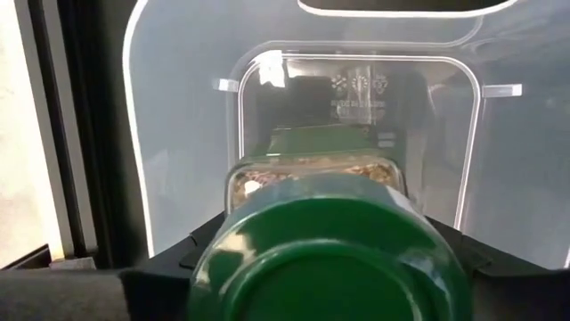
from the fingertips, is the green lid located at (x=325, y=252) under 0.053 meters away
Answer yes or no.

No.

